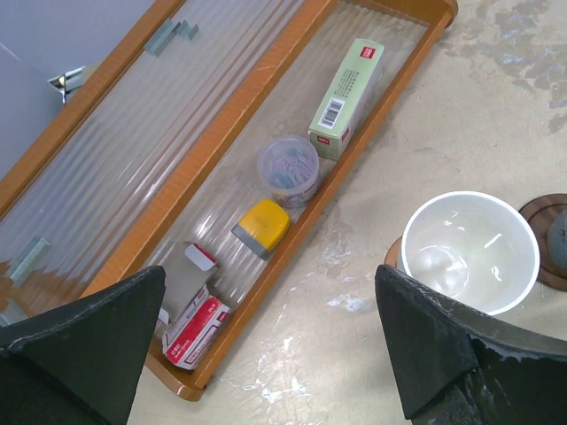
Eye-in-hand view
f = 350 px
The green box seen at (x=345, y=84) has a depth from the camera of 13.4 inches.
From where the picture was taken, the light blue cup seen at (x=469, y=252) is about 11.1 inches away.
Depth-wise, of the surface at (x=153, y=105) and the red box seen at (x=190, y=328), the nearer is the surface at (x=153, y=105).
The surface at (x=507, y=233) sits 9.1 inches from the camera.
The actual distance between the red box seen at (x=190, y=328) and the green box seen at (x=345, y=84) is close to 10.9 inches.
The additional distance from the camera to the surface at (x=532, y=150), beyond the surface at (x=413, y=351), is 9.2 inches.
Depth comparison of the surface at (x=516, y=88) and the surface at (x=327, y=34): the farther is the surface at (x=327, y=34).
